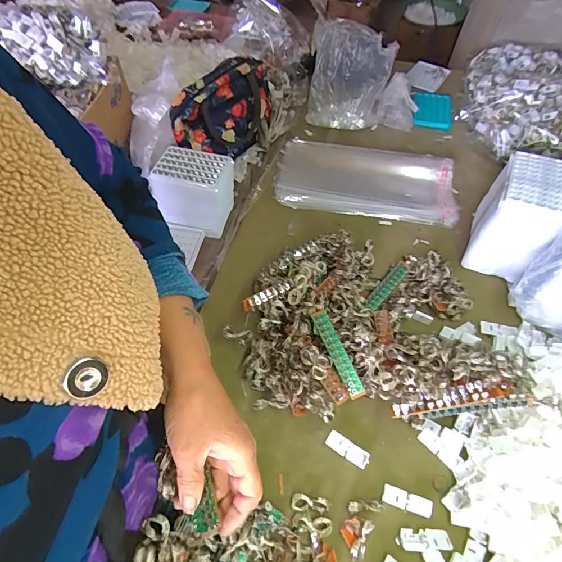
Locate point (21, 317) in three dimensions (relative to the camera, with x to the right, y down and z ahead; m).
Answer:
(-0.138, 0.020, 0.202)

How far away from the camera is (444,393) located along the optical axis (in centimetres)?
44.7

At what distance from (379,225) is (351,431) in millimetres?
370

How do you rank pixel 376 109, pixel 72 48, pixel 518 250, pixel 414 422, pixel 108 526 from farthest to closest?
1. pixel 376 109
2. pixel 72 48
3. pixel 518 250
4. pixel 414 422
5. pixel 108 526

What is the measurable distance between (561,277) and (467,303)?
12.3cm

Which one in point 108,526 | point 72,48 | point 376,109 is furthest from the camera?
point 376,109

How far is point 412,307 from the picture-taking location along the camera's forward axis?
22.47 inches

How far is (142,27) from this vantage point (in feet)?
3.941

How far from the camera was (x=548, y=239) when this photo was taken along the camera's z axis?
1.736ft

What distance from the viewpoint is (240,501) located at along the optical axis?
31.7 centimetres

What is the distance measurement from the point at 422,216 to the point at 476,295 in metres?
0.177

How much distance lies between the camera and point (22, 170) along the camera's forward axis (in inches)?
7.57

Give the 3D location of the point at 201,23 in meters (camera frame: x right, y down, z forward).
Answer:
(-0.257, -0.831, 1.225)

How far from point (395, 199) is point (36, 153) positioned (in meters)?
0.629

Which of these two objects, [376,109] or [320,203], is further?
[376,109]

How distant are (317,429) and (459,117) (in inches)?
29.71

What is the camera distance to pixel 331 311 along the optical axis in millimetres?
580

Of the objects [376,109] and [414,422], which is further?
[376,109]

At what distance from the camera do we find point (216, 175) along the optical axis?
26.38 inches

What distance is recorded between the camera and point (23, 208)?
0.197 m

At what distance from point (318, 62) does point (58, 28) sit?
1.637ft

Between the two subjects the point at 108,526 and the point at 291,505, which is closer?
the point at 108,526

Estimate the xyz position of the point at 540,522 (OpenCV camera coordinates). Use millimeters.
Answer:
(279, 260, 408)
